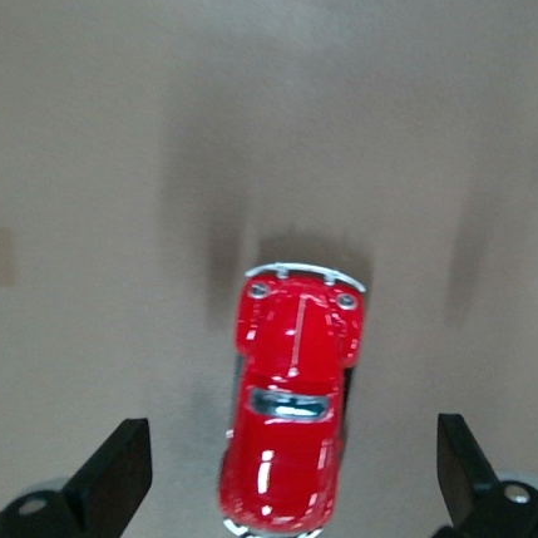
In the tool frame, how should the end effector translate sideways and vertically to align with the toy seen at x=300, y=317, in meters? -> In the gripper's frame, pointing the fingers straight at the toy seen at x=300, y=317 calls for a shift of 0.001 metres to the right and 0.036 metres up.
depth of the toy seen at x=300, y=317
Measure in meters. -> Approximately 0.168 metres.
